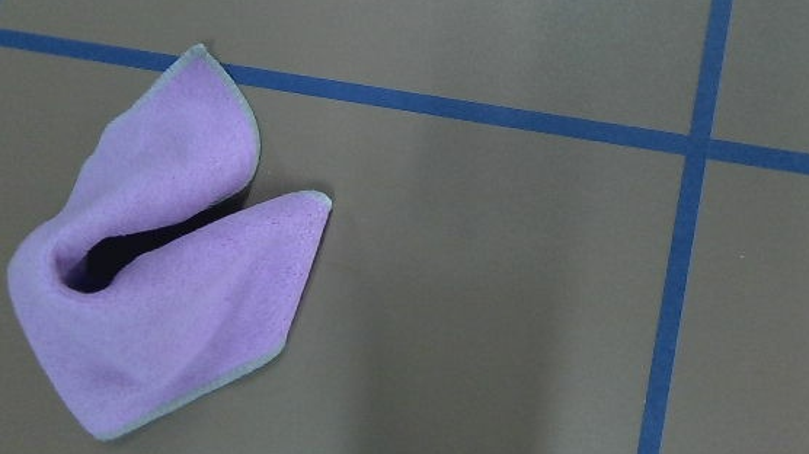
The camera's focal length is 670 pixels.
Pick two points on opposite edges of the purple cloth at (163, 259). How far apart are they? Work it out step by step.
Physical span ≈ 14.1 cm
Edge pixels: (84, 163), (252, 369)
Span in pixels = √((252 - 84)² + (369 - 163)²) = 266 px
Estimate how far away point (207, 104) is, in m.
0.352
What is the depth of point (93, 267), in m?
0.317
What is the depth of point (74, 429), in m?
0.353
